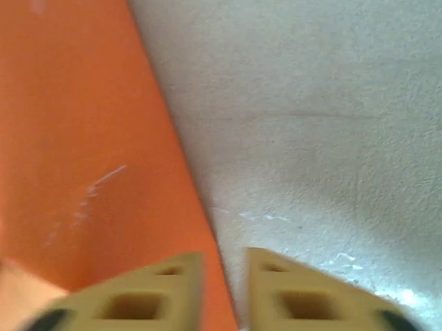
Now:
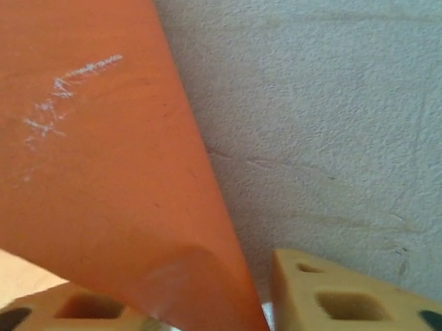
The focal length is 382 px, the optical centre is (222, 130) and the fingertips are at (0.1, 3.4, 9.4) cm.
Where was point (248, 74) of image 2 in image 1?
[236, 151]
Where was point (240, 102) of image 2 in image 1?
[232, 171]
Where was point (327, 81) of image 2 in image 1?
[291, 158]
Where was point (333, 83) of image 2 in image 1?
[295, 159]
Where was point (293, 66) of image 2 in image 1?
[267, 146]
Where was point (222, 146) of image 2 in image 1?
[222, 203]
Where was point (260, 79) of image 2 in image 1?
[245, 155]
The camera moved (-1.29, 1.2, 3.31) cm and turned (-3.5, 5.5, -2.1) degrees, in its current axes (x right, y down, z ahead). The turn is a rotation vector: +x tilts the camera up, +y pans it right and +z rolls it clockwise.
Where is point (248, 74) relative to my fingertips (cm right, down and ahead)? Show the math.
Same point in image 1: (236, 151)
Lens distortion: small
With the camera's turn undone = (236, 151) rotated by (3.5, -5.5, 2.1) degrees = (199, 127)
Shift in y = 127 - 74 = 53 px
Pixels from centre = 127 - 130 = -3 px
Depth = (focal length * move down - pixels from centre * move ahead) / shift = (382 * 1.2 - (-3) * 3.31) / 53 = (458.4 - (-9.93)) / 53 = 468.33 / 53 = 8.8 cm
Right of the camera = (x - centre x) * depth / focal length = (248 - 222) * 8.8 / 382 = 0.6 cm
Down from the camera = (y - centre y) * depth / focal length = (74 - 130) * 8.8 / 382 = -1.3 cm
Offset = (right, down, depth) - fingertips = (0.6, -1.3, 8.8) - (0.1, 3.4, 9.4) = (0.5, -4.7, -0.6) cm
Between the fingers? no
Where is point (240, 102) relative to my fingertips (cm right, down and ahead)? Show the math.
Same point in image 1: (232, 171)
Lens distortion: small
With the camera's turn undone = (232, 171) rotated by (3.5, -5.5, 2.1) degrees = (194, 147)
Shift in x = 194 - 240 = -46 px
Pixels from centre = 194 - 222 = -28 px
Depth = (focal length * move right - pixels from centre * move ahead) / shift = (382 * (-1.29) - (-28) * 3.31) / (-46) = (-492.78 - (-92.68)) / (-46) = -400.1 / (-46) = 8.7 cm
Right of the camera = (x - centre x) * depth / focal length = (240 - 222) * 8.7 / 382 = 0.4 cm
Down from the camera = (y - centre y) * depth / focal length = (102 - 130) * 8.7 / 382 = -0.6 cm
Offset = (right, down, depth) - fingertips = (0.4, -0.6, 8.7) - (0.1, 3.4, 9.4) = (0.3, -4.0, -0.7) cm
Between the fingers? no
